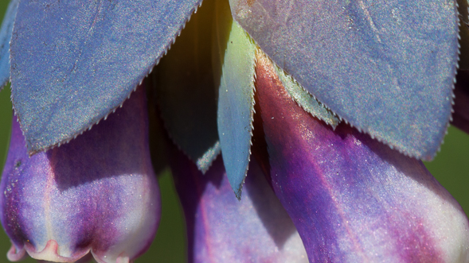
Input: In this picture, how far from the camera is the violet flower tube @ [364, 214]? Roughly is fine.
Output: I'd estimate 7 centimeters.
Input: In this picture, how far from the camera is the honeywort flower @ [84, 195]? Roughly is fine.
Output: I'd estimate 7 centimeters.
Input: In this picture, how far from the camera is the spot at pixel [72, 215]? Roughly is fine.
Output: I'd estimate 7 centimeters.
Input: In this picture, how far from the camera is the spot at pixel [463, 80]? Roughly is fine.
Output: I'd estimate 8 centimeters.
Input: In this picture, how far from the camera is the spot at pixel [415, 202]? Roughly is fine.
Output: I'd estimate 7 centimeters.
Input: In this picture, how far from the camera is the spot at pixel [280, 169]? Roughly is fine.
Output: I'd estimate 7 centimeters.
